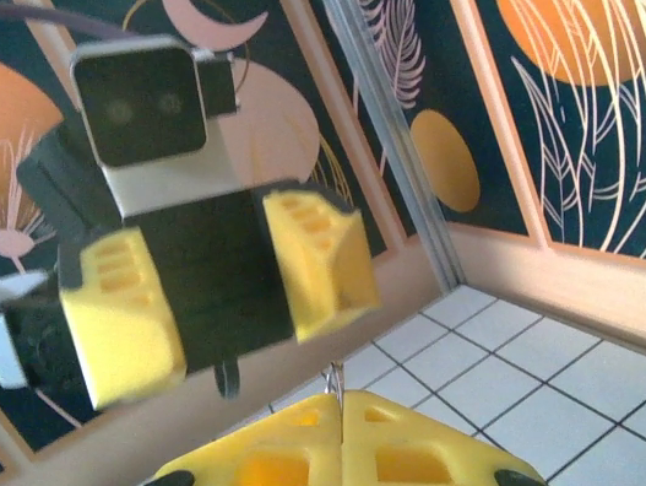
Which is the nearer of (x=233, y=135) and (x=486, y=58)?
(x=486, y=58)

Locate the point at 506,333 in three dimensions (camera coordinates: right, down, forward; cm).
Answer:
(26.5, 13.0, 69.1)

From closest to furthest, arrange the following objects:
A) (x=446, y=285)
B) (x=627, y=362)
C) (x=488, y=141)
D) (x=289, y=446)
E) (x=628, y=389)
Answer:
(x=289, y=446) → (x=628, y=389) → (x=627, y=362) → (x=488, y=141) → (x=446, y=285)

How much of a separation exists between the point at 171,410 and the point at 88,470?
15.2 cm

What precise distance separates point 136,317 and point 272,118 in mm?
707

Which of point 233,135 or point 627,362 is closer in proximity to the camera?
point 627,362

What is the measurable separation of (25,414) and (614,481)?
2.545 ft

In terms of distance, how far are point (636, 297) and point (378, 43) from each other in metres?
0.53

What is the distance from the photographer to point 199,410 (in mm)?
815

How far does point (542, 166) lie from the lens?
0.58m

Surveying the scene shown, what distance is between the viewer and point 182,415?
80.7cm

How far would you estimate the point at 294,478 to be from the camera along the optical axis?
2.85 inches

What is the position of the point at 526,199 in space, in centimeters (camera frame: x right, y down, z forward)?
(27.3, -5.8, 64.2)

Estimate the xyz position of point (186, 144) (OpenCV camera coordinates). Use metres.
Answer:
(-0.054, -0.039, 0.191)

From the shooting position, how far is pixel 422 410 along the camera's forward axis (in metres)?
0.62

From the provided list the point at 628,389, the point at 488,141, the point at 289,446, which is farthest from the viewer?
the point at 488,141

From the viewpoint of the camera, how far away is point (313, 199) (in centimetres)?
18.2

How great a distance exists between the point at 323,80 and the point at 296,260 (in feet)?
2.31

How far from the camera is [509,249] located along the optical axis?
0.74 meters

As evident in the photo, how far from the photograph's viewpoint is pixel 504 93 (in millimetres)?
580

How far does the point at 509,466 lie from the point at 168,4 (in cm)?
79.8

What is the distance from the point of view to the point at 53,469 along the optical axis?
756 mm
